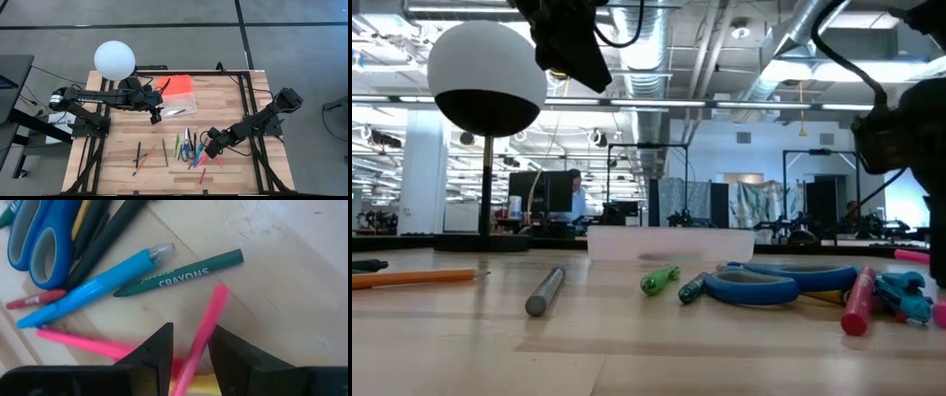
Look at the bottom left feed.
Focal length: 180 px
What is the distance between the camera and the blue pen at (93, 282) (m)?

It's about 0.121 m away.

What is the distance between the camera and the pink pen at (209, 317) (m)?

It's about 0.101 m away.

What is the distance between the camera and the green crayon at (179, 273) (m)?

It's about 0.106 m away.

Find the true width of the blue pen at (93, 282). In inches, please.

Roughly 0.5 in.

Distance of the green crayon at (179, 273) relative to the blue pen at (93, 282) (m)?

Close to 0.061 m.

